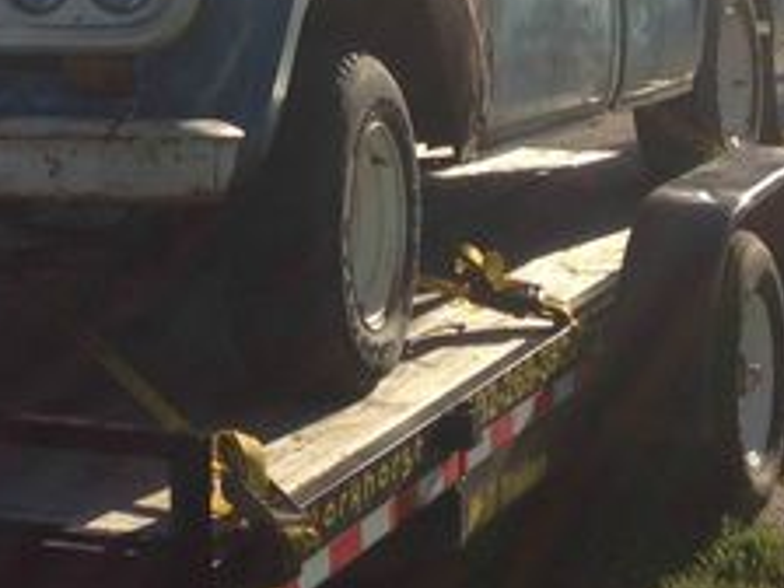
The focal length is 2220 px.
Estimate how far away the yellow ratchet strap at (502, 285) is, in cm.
501.6
